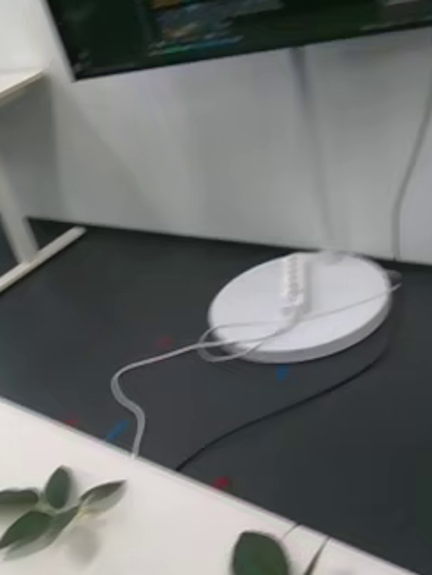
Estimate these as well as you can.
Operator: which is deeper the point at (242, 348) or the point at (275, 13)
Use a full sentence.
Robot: Of the point at (242, 348) and the point at (275, 13), the camera is farther from the point at (242, 348).
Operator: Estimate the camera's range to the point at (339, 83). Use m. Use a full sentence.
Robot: The point at (339, 83) lies at roughly 2.03 m from the camera.
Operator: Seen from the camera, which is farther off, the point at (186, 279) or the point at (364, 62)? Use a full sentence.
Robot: In this photo, of the point at (186, 279) and the point at (364, 62), the more distant one is the point at (186, 279).
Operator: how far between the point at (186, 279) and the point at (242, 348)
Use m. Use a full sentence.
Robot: Taking depth into account, the point at (186, 279) and the point at (242, 348) are 0.59 m apart.
